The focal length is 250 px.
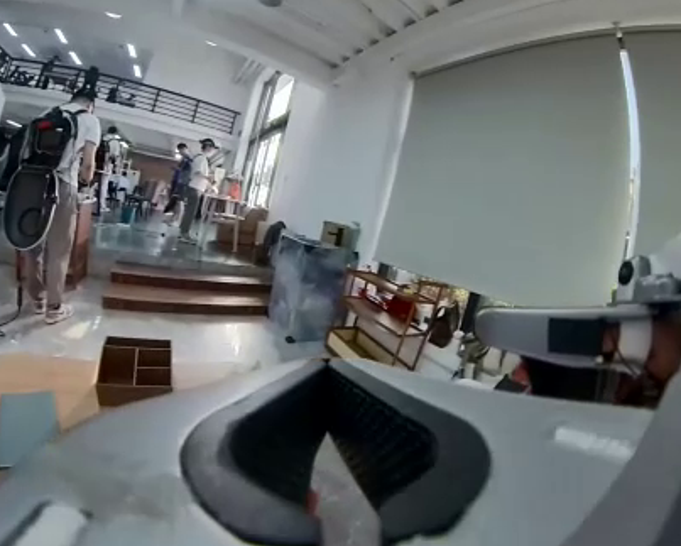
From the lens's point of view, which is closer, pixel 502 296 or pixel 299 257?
pixel 502 296

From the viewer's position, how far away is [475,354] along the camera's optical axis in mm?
1368

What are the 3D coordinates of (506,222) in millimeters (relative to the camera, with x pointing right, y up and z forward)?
(1038, 284, 1436)

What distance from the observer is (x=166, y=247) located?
8.899 feet

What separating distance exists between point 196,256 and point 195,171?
132.1 cm

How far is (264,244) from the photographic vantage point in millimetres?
3115

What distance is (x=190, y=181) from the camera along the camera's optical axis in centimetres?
305.8

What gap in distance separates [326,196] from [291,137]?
158.4 cm

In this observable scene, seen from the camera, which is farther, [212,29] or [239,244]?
[239,244]

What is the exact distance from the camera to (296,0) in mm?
1414

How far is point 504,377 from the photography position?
1175mm

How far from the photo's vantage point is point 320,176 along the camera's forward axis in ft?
8.973

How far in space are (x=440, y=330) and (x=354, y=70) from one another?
8.665 feet

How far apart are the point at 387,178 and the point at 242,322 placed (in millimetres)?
1769

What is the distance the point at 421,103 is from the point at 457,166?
726 mm

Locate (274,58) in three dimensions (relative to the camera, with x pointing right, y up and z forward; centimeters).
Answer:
(-67.6, 225.6, 205.5)

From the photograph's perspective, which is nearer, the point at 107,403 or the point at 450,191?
the point at 107,403

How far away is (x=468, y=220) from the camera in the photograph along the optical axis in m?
1.622

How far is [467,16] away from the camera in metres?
1.184

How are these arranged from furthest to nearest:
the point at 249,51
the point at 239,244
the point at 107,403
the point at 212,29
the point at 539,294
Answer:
the point at 239,244, the point at 249,51, the point at 212,29, the point at 539,294, the point at 107,403

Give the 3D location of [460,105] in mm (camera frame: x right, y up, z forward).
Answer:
(949, 1237, 1601)

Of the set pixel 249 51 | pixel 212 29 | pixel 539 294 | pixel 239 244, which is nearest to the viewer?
pixel 539 294

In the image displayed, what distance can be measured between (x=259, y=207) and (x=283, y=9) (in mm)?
2789
